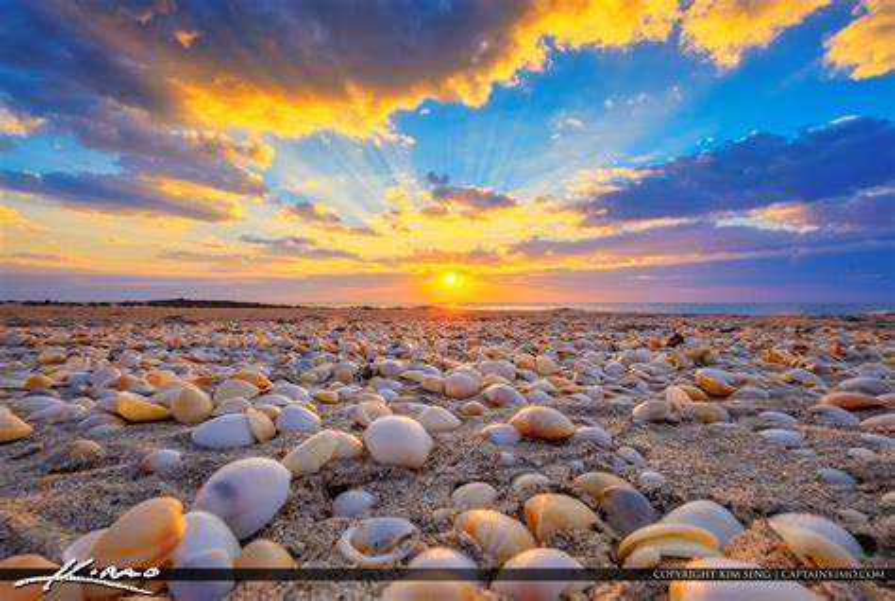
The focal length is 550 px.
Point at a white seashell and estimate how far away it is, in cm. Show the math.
Position in the image: (246, 494)
Endpoints: (193, 509), (289, 479)
Size in the image = sqrt((289 - 193)**2 + (509 - 479)**2) = 101 px
Real size ~ 4.3 cm
Depth = focal length * real size / size in the image = 550 * 4.3 / 101 = 23.4 cm
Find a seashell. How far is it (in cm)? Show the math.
Position in the image: (667, 535)
Endpoints: (620, 543), (714, 535)
Size in the image = sqrt((714 - 620)**2 + (543 - 535)**2) = 94 px
Real size ~ 3.6 cm
Depth = focal length * real size / size in the image = 550 * 3.6 / 94 = 21.1 cm
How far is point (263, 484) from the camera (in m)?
0.24
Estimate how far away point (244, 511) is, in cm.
23.1
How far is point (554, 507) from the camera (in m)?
0.23
